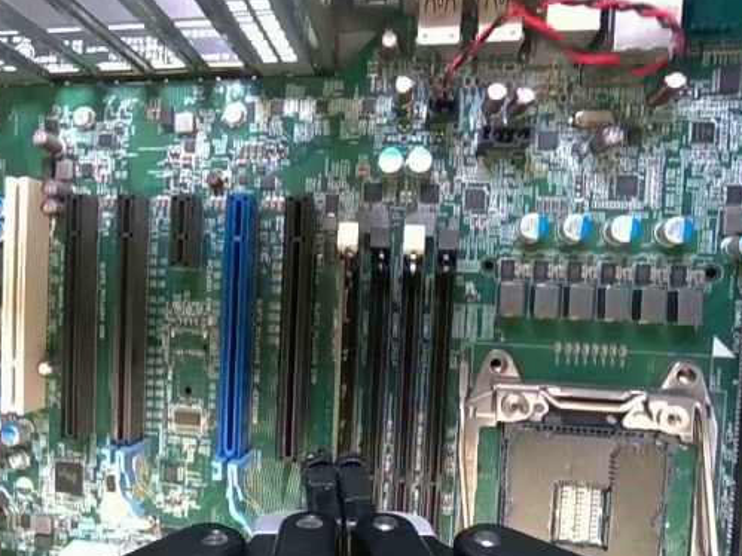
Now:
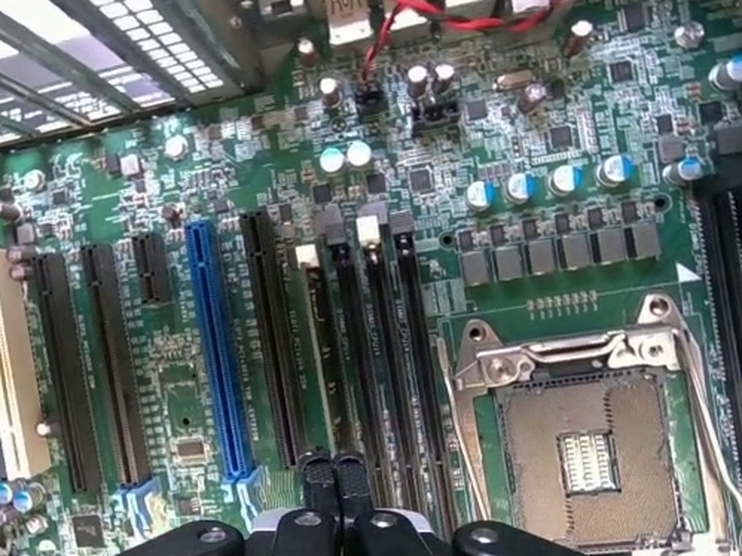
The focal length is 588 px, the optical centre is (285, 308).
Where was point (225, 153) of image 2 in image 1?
[283, 131]
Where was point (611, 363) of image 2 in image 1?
[626, 422]
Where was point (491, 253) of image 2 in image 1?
[530, 287]
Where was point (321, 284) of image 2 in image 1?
[354, 283]
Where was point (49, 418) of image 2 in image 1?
[53, 359]
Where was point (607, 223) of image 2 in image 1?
[653, 282]
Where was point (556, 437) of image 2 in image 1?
[555, 483]
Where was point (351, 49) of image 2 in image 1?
[433, 52]
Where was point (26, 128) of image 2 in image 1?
[86, 62]
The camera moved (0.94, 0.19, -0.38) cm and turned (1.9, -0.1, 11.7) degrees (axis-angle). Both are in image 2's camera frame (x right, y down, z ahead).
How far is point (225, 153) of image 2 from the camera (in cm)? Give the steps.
In image 1: (283, 131)
Lens distortion: small
Without the rotation = (283, 131) rotated by (-1.9, 0.1, -11.7) degrees = (250, 156)
Parallax in x = 250 - 225 = 25 px
Pixels from centre = 250 - 285 = -35 px
Depth = (focal length * move right - pixels from centre * move ahead) / parallax = (588 * 0.94 - (-35) * (-0.38)) / 25 = (552.72 - 13.3) / 25 = 539.42 / 25 = 21.6 cm
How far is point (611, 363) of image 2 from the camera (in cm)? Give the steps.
In image 1: (626, 422)
Lens distortion: small
Without the rotation = (626, 422) rotated by (-1.9, 0.1, -11.7) degrees = (647, 370)
Parallax in x = 647 - 611 = 36 px
Pixels from centre = 647 - 285 = 362 px
Depth = (focal length * move right - pixels from centre * move ahead) / parallax = (588 * 0.94 - 362 * (-0.38)) / 36 = (552.72 - (-137.56)) / 36 = 690.28 / 36 = 19.2 cm
